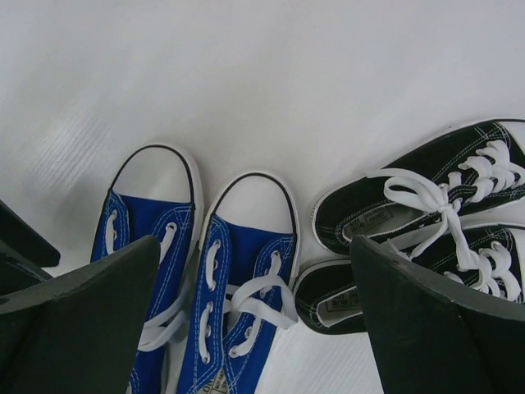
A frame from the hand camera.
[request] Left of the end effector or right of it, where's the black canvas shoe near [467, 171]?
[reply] right
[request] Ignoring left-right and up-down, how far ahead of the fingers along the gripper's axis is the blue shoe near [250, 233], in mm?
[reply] 71
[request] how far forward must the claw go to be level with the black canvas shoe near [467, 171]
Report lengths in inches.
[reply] 4.2
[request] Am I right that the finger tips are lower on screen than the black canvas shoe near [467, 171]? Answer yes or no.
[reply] yes
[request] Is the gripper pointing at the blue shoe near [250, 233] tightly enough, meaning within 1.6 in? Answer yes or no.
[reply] no
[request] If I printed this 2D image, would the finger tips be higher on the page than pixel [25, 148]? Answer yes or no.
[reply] no
